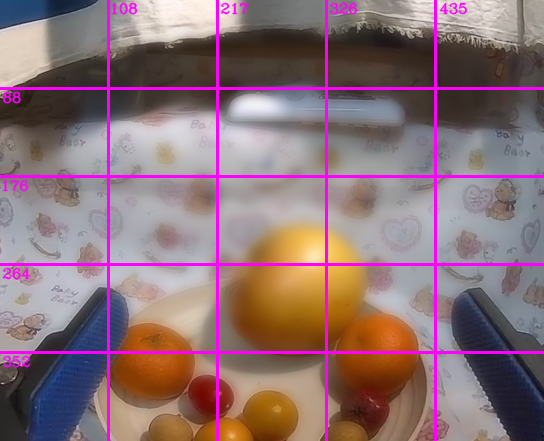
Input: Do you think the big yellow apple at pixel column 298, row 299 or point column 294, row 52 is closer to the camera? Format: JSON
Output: {"value": "big yellow apple at pixel column 298, row 299"}
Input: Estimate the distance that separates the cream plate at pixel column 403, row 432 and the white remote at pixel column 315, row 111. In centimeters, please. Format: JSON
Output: {"value_cm": 22.5}
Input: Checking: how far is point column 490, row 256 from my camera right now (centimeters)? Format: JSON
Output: {"value_cm": 30.0}
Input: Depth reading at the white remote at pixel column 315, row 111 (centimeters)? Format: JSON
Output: {"value_cm": 28.4}
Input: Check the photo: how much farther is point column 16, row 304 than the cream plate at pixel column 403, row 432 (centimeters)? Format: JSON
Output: {"value_cm": 11.5}
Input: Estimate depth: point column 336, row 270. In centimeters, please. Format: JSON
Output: {"value_cm": 22.7}
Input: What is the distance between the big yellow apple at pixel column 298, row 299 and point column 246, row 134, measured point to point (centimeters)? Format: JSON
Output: {"value_cm": 14.2}
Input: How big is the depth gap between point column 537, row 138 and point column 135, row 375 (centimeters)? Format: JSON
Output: {"value_cm": 9.7}
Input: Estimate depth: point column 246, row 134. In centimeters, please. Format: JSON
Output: {"value_cm": 30.1}
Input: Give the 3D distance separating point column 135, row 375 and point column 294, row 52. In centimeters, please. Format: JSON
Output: {"value_cm": 36.1}
